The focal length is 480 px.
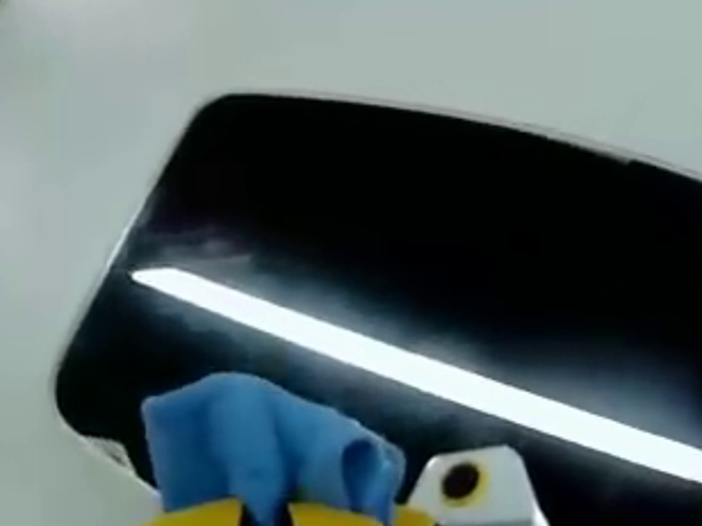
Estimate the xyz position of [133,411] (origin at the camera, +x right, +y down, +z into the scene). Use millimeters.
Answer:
(-73, 51, 148)

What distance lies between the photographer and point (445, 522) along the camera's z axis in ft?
0.359

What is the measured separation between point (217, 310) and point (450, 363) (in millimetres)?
78

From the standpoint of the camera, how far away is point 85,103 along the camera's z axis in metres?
0.249

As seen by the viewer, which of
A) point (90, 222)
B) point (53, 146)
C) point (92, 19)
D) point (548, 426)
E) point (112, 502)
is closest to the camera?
point (548, 426)

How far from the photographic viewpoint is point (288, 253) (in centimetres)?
16.0

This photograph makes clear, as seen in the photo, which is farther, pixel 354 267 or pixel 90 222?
pixel 90 222

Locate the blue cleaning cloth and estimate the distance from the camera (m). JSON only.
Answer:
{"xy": [254, 440], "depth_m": 0.109}

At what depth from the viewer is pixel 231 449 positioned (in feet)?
0.357

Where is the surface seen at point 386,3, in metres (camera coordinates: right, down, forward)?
(0.023, -0.128, 0.216)

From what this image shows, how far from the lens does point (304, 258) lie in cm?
15.8

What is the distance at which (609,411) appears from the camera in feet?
0.377

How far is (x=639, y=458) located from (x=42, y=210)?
27.8 centimetres

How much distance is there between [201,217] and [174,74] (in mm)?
109

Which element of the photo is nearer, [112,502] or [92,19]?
[112,502]

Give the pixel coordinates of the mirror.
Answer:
[447,322]

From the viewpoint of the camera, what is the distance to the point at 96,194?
20.8 cm

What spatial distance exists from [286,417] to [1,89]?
0.387 m

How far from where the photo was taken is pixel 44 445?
6.09 inches
